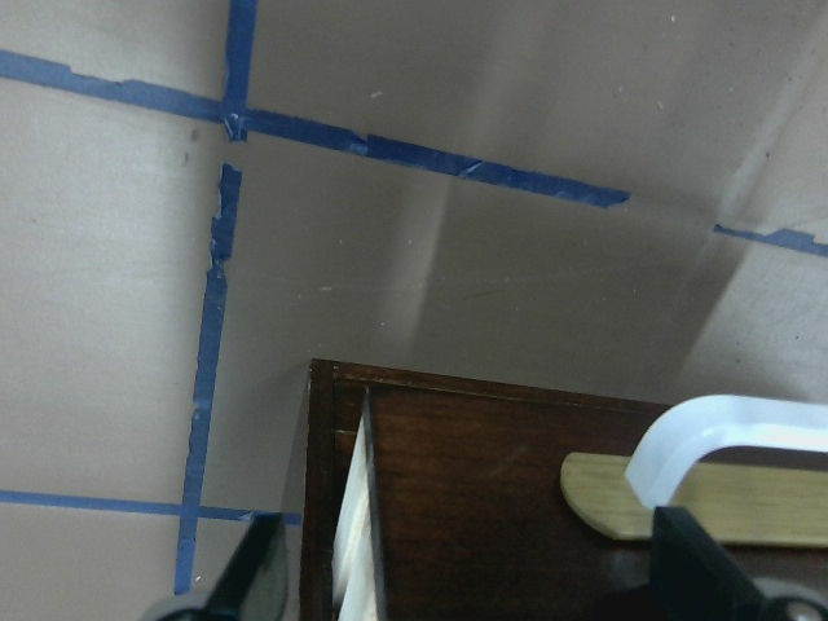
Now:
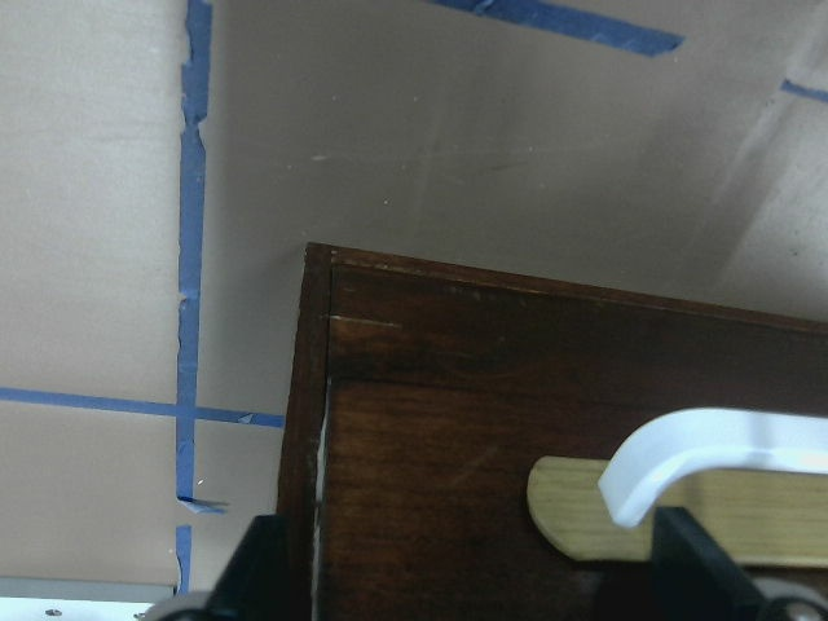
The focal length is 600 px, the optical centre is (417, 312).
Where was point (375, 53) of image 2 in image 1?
[377, 207]
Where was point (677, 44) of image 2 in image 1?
[626, 198]
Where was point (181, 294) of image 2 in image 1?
[195, 405]
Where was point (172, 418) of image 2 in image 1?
[176, 517]
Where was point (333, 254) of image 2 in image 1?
[334, 369]
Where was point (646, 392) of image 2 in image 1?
hidden
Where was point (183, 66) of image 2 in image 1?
[213, 218]
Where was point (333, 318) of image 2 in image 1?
[338, 433]
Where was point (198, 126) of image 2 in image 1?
[223, 264]
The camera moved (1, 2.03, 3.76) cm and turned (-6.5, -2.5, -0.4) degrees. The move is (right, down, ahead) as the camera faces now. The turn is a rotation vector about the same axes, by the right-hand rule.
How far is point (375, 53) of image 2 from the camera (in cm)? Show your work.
In image 1: (377, 207)
Lens distortion: small
Corrected for the turn = (377, 207) rotated by (6.5, 2.5, 0.4) degrees = (404, 135)
Shift in y = 135 - 53 = 82 px
Pixels from centre = 135 - 312 = -177 px
Depth = (focal length * move down - pixels from centre * move ahead) / shift = (600 * 2.03 - (-177) * 3.76) / 82 = (1218 - (-665.52)) / 82 = 1883.52 / 82 = 23.0 cm
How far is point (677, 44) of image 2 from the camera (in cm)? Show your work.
In image 1: (626, 198)
Lens distortion: small
Corrected for the turn = (626, 198) rotated by (6.5, 2.5, 0.4) degrees = (663, 125)
Shift in y = 125 - 44 = 81 px
Pixels from centre = 125 - 312 = -187 px
Depth = (focal length * move down - pixels from centre * move ahead) / shift = (600 * 2.03 - (-187) * 3.76) / 81 = (1218 - (-703.12)) / 81 = 1921.12 / 81 = 23.7 cm
